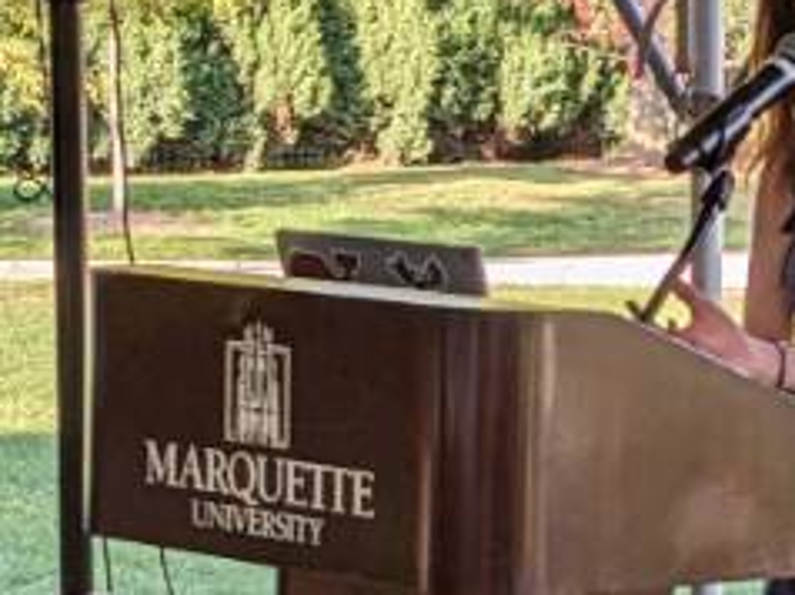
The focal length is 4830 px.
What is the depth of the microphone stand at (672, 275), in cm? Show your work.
Opposite edges: (730, 162), (637, 321)
Physical size ≈ 16.9 cm
Apparent size = √((730 - 637)² + (321 - 162)²) = 184 px
Depth = focal length × physical size / apparent size = 4830 × 16.9 / 184 = 443.6 cm
